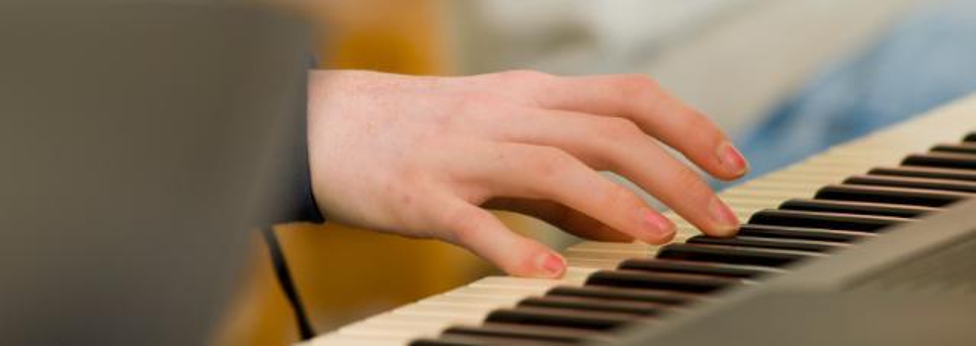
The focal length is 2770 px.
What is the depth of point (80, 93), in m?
0.651
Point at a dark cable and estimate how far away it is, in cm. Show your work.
Position in the image: (287, 284)
Endpoints: (266, 227), (308, 339)
Apparent span = √((308 − 266)² + (339 − 227)²) = 120 px
Real span ≈ 5.9 cm
Distance from the camera = focal length × real span / apparent span = 2770 × 5.9 / 120 = 136.2 cm
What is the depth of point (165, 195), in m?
0.666
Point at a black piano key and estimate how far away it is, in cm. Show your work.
Position in the image: (697, 267)
Endpoints: (621, 262), (783, 272)
Apparent span = √((783 − 621)² + (272 − 262)²) = 162 px
Real span ≈ 6.4 cm
Distance from the camera = focal length × real span / apparent span = 2770 × 6.4 / 162 = 109.4 cm
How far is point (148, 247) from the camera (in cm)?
67.0
